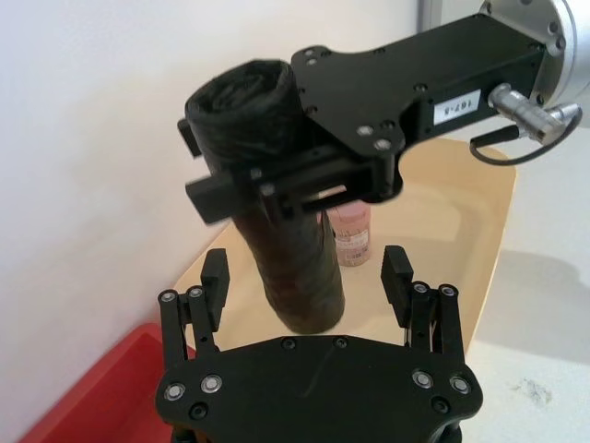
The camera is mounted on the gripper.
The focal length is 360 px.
closest between the spot at column 209, row 59 and the spot at column 462, row 281:
The spot at column 209, row 59
camera-to-spot at column 160, row 117 distance:
292 mm
depth of the spot at column 267, row 117:
117 mm
the spot at column 41, row 317-the spot at column 125, row 411 closer to camera:
The spot at column 41, row 317
the spot at column 121, row 332 to the spot at column 41, row 317 straight line:
73 mm
